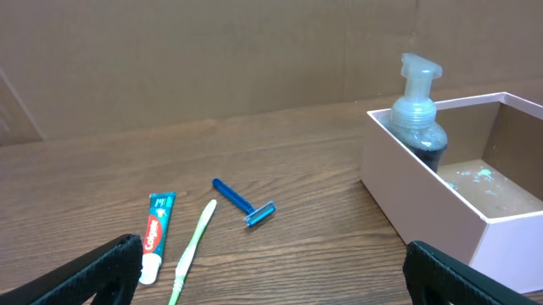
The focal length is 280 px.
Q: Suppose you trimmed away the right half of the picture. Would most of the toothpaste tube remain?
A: Yes
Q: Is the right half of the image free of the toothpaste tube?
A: Yes
